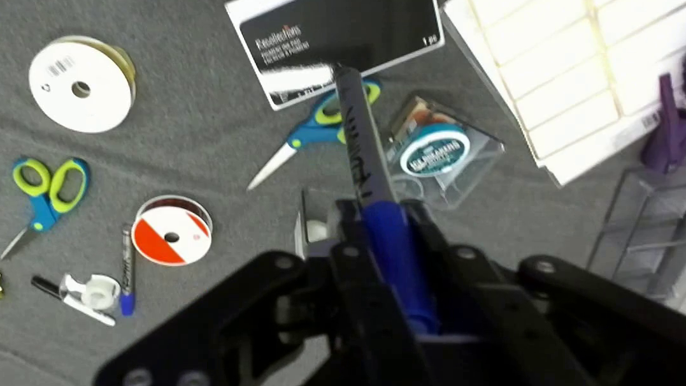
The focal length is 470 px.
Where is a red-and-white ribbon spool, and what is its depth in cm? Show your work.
Pixel: (171, 232)
Edges: (131, 230), (211, 230)
Span in pixels = 211 - 131 = 80 px
Physical span ≈ 10.3 cm
Depth = focal length × physical span / span in pixels = 470 × 10.3 / 80 = 60.5 cm
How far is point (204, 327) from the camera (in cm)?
9.5
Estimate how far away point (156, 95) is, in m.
0.514
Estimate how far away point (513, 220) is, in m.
0.656
